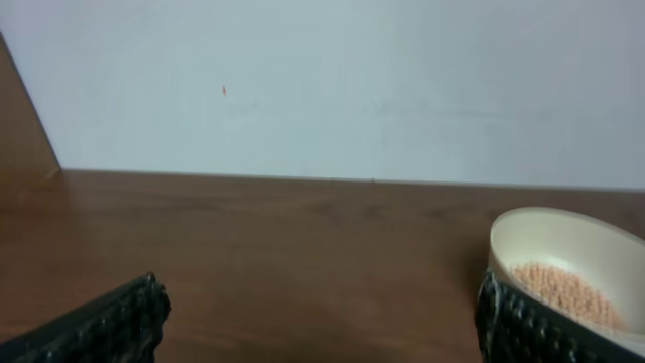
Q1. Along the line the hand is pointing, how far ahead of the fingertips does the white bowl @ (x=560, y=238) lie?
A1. 24.0 centimetres

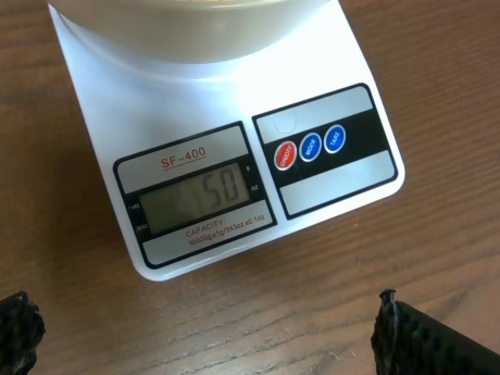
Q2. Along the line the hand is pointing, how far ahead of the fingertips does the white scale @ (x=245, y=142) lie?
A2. 9.8 centimetres

